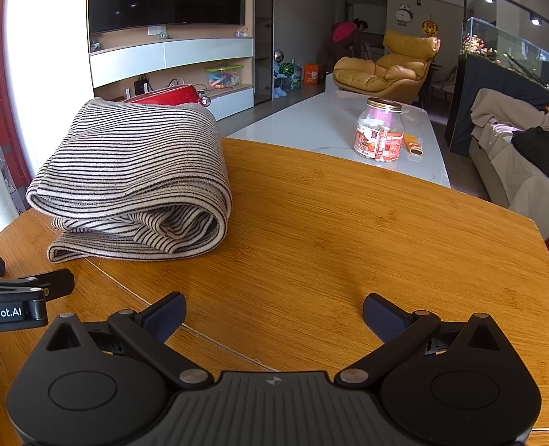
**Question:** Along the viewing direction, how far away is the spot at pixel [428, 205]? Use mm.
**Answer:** 246

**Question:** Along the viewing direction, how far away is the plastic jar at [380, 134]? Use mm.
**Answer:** 575

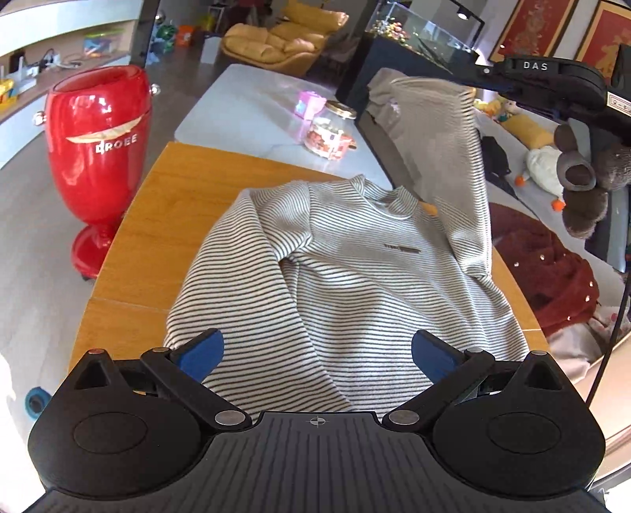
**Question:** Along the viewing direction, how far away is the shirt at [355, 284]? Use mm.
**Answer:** 259

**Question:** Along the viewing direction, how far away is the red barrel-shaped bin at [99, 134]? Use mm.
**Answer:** 393

